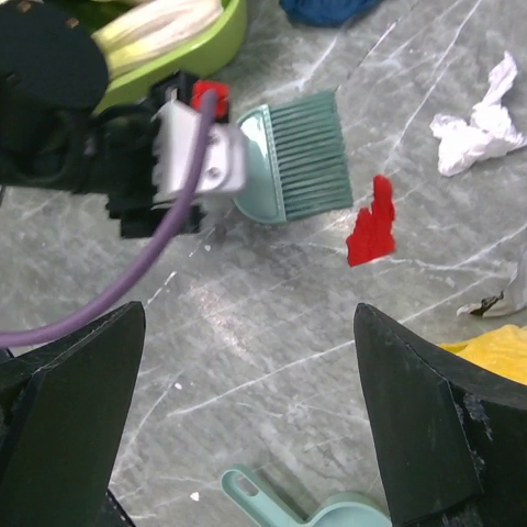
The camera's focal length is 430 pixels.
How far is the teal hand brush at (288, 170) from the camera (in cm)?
44.5
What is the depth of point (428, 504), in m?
0.084
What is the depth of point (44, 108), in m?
0.199
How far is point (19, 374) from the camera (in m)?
0.085
